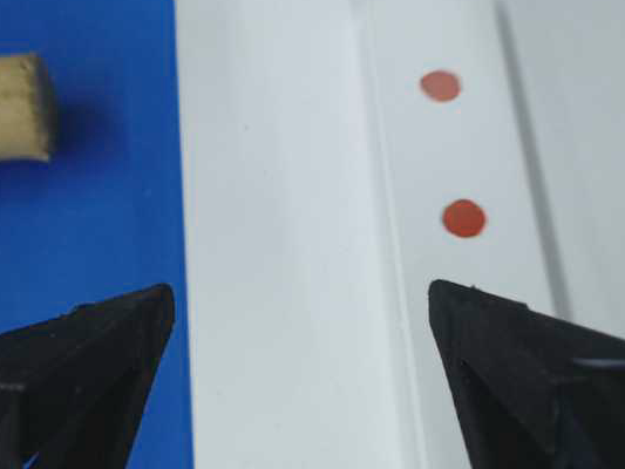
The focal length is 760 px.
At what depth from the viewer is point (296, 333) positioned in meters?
0.305

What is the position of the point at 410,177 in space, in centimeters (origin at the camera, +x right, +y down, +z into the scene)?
(4.0, -2.3, 30.9)

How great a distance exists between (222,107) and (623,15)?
19.2 cm

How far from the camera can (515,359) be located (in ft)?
0.334

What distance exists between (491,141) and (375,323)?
8.9 cm

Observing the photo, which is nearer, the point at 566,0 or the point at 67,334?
the point at 67,334

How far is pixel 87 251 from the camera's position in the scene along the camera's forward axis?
31.5cm

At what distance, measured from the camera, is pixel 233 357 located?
30.2 cm

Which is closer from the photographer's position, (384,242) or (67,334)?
(67,334)

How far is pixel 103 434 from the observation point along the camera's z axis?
12.2 cm

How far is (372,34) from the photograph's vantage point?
0.337m

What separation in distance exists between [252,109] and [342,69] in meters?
0.045

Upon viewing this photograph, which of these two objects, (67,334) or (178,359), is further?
(178,359)

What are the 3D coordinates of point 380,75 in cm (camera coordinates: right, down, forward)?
(2.9, -6.8, 32.8)

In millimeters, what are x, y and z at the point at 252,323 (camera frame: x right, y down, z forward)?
(-24, 36, 307)

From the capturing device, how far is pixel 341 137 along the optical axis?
33.7 cm

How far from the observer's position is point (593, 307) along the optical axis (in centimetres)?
30.7

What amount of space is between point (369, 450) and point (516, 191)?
11.7cm

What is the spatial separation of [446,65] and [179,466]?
7.81 inches

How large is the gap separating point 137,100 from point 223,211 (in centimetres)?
6.7

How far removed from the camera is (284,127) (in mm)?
340
